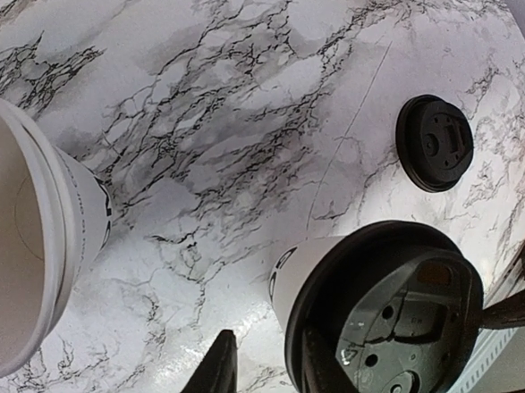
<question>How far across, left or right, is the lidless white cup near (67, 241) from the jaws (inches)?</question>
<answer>Left 2.3 in.</answer>
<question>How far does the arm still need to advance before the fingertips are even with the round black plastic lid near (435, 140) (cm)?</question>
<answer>About 16.1 cm.</answer>
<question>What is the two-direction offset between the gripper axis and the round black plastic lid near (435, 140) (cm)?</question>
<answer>Right 14.2 cm, up 2.6 cm.</answer>
